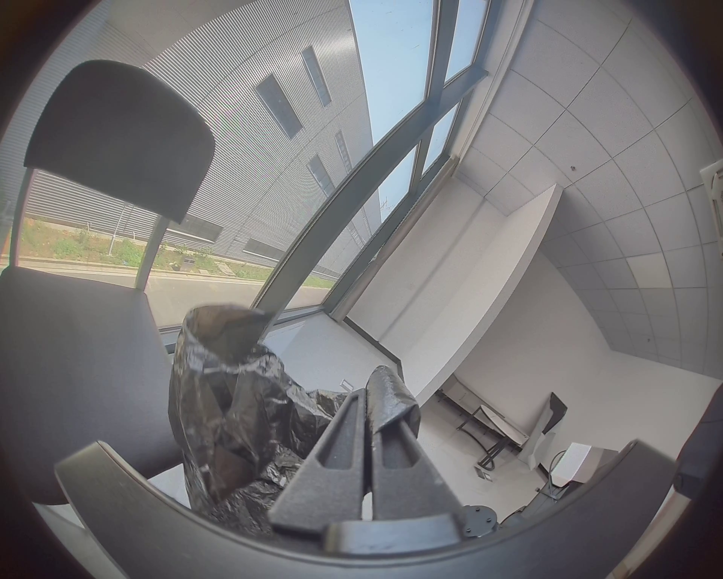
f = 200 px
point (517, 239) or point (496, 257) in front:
Point (517, 239).
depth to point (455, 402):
245 cm.
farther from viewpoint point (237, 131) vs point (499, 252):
Point (499, 252).
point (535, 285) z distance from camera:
242 cm.
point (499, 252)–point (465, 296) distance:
71 cm.
